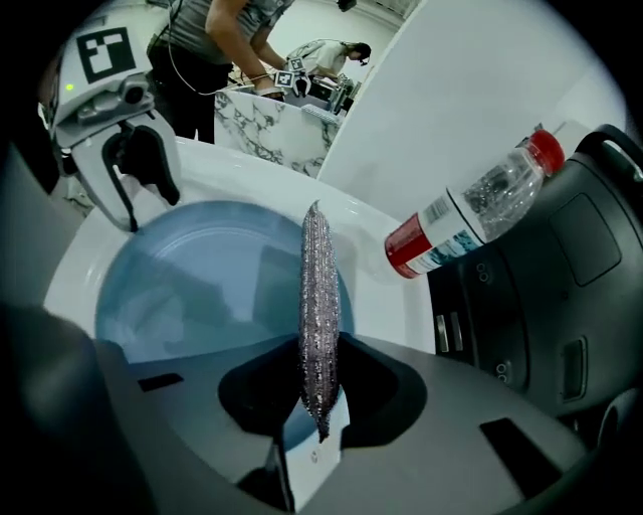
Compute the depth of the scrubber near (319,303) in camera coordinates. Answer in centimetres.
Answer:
Approximately 8.3 cm.
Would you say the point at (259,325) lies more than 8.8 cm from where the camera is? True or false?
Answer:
True.
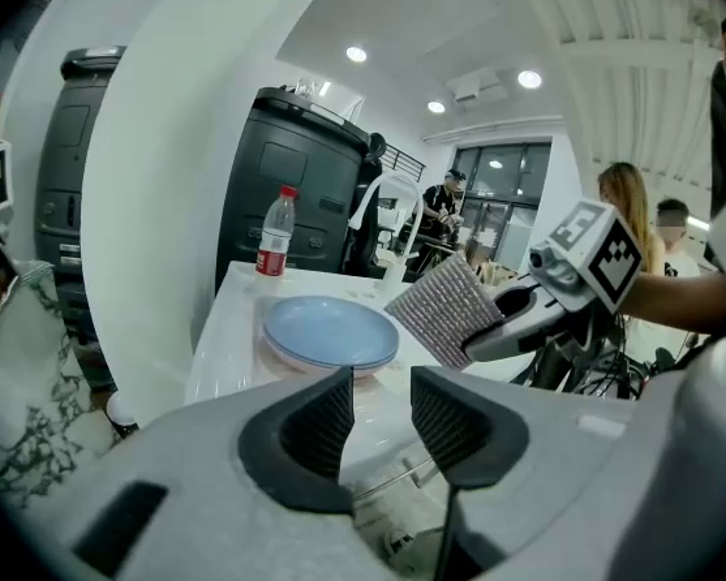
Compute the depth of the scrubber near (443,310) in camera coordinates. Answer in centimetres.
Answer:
Approximately 17.6 cm.
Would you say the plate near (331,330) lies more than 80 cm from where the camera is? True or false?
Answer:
False.
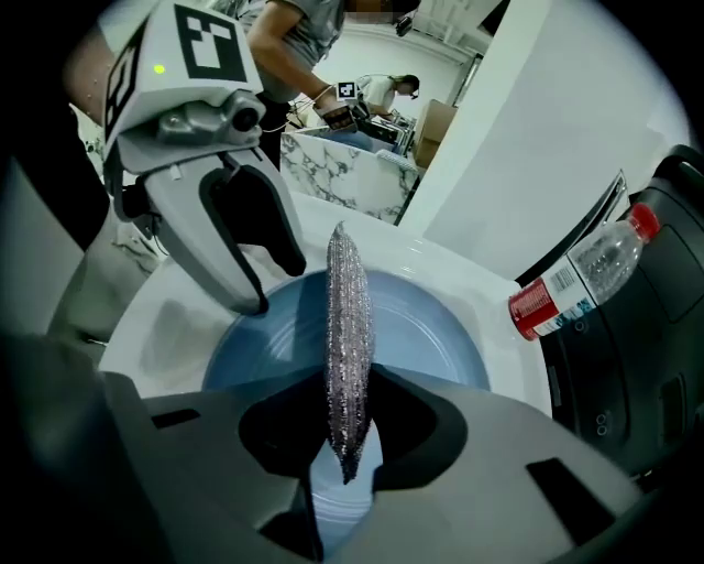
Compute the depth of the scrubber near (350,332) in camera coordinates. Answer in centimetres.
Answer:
Approximately 8.9 cm.
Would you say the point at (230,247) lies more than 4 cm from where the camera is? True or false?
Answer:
True.
